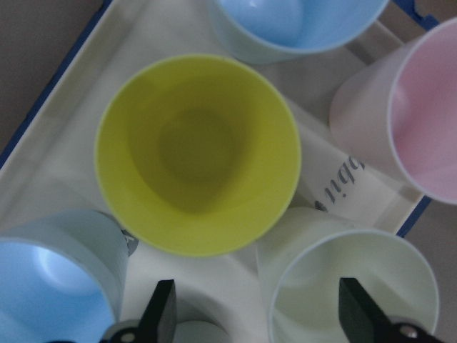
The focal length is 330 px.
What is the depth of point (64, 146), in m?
0.20
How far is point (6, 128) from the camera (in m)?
0.19
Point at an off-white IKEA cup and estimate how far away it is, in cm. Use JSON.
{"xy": [390, 271], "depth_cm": 16.8}
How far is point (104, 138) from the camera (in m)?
0.12
